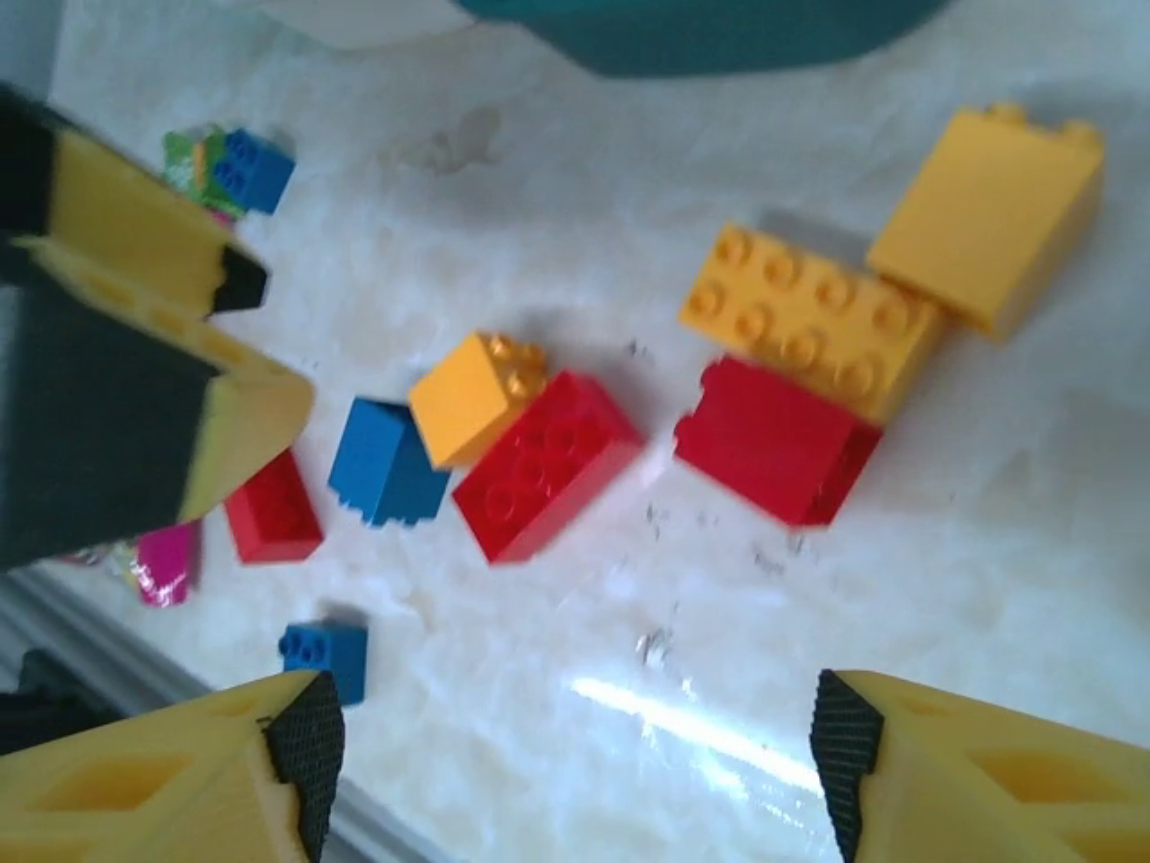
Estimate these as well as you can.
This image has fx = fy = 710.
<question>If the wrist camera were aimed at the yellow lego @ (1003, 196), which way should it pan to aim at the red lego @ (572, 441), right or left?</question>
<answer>Left</answer>
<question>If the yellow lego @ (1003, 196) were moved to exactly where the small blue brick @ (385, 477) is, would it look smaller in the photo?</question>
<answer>Yes</answer>
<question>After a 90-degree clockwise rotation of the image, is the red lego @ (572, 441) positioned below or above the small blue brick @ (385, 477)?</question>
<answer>Below</answer>
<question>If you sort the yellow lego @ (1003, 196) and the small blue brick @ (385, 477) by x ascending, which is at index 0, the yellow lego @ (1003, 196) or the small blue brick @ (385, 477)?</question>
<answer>The small blue brick</answer>
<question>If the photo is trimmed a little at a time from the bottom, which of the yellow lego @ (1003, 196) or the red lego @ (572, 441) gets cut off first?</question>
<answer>The red lego</answer>
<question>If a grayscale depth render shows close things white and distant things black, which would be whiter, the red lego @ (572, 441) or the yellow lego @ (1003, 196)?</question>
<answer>The yellow lego</answer>
